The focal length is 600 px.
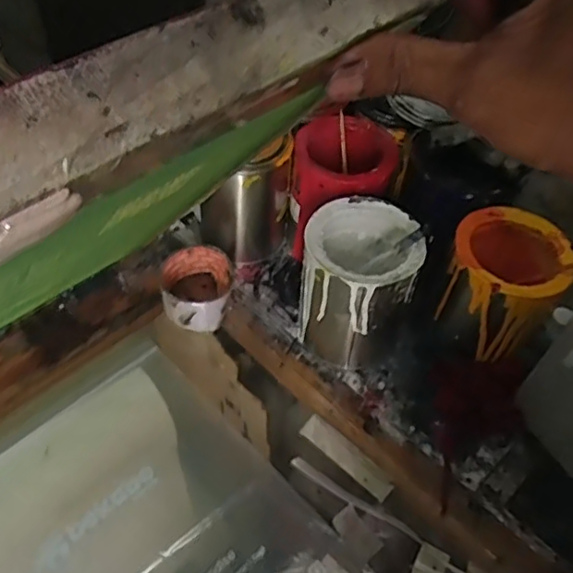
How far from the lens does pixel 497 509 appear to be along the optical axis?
544mm

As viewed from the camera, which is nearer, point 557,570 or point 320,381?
point 557,570

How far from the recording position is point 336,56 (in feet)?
0.726

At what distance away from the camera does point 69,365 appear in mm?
606

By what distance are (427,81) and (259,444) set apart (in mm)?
637

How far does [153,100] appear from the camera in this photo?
0.180 meters

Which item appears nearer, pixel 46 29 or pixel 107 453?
pixel 107 453

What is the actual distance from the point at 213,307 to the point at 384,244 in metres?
0.188

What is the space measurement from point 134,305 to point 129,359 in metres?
0.066

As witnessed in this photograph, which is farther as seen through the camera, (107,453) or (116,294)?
(116,294)

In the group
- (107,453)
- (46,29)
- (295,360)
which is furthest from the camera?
(46,29)

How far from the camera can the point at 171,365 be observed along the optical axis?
619 millimetres

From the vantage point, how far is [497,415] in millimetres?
597

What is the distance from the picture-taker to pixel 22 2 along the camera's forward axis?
1088mm

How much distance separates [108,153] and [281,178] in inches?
19.79

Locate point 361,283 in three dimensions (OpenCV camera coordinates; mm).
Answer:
(65, -3, 521)

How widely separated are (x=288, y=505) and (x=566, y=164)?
16.03 inches

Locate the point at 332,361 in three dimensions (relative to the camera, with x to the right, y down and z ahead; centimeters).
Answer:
(4.8, 7.9, 63.0)

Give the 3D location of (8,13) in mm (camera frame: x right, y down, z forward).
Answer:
(-540, -531, 1171)

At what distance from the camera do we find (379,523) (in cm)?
52.7

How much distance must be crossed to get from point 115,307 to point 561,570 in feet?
1.620

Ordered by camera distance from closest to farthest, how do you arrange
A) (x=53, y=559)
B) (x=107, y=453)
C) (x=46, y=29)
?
1. (x=53, y=559)
2. (x=107, y=453)
3. (x=46, y=29)

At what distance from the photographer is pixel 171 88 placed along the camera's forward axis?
18.3cm
